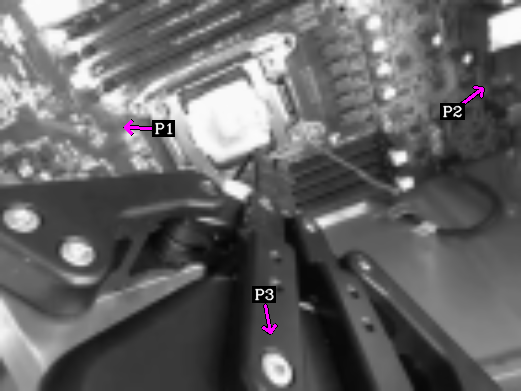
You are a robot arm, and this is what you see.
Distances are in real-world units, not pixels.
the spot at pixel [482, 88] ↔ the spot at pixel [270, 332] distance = 9.1 inches
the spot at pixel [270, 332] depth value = 2.7 inches
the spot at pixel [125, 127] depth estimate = 9.2 inches
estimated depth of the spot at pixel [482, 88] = 9.4 inches
